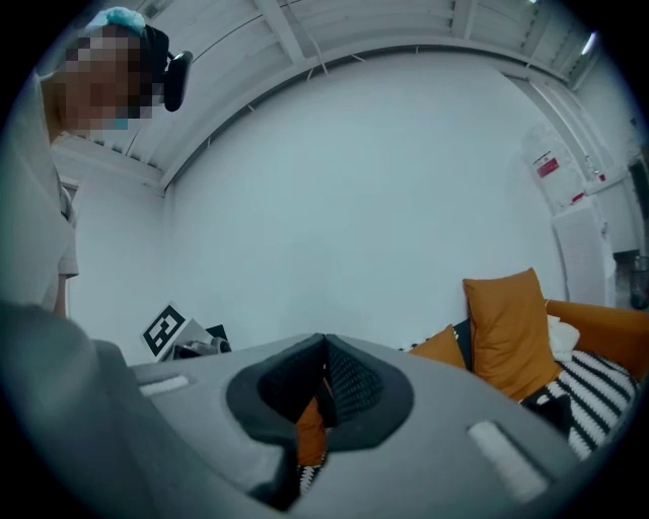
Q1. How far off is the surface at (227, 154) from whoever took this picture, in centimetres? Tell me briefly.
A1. From the viewpoint of this photo, the surface at (227, 154) is 103.9 cm away.

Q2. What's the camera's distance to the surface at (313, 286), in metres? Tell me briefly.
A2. Measured from the camera, the surface at (313, 286) is 0.736 m away.

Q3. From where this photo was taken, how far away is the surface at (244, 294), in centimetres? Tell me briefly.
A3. The distance between the lens and the surface at (244, 294) is 85.0 cm.

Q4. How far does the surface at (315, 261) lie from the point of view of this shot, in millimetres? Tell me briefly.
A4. The distance between the lens and the surface at (315, 261) is 743 mm.

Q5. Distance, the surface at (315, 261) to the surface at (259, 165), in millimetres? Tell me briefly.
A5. The Euclidean distance from the surface at (315, 261) to the surface at (259, 165) measures 796 mm.

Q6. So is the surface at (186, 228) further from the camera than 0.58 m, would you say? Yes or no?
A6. yes

